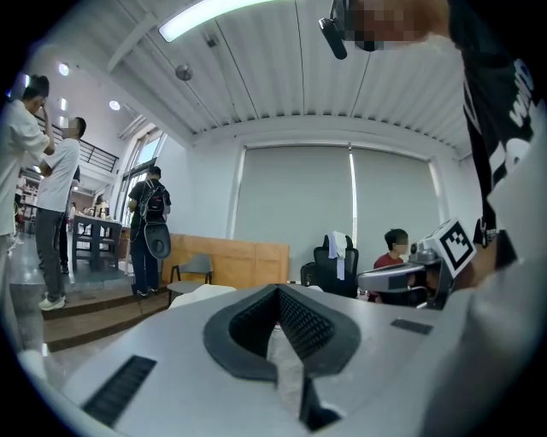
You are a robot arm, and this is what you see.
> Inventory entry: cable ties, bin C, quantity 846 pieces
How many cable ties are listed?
The entry lists 846 pieces.
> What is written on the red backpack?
The backpack being worn on the left is black rather than red, and no writing on it can be read.
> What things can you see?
There are people, chairs, a backpack, window blinds, a wooden panel, steps, a ceiling light and a black-and-white square marker.
> Who's farther from the camera here, the spot at <165, 142> or the point at <201, 294>?
the spot at <165, 142>
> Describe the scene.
A wide fisheye view shows a bright indoor space with a white ribbed ceiling and large pale blinds. Several people stand on the left, one person sits toward the right, and another is close to the camera at the upper right. Dark gripper jaws fill the lower middle of the view.
